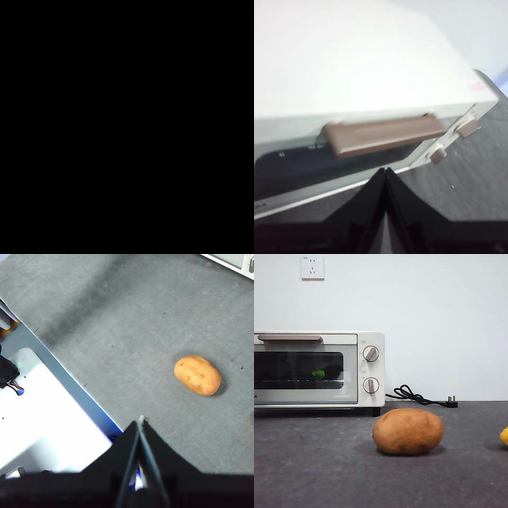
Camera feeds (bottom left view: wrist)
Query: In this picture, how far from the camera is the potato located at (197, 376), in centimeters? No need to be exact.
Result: 43cm.
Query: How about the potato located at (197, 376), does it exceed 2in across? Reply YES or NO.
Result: YES
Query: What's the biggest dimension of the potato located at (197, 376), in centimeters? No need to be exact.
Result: About 9cm, I think.
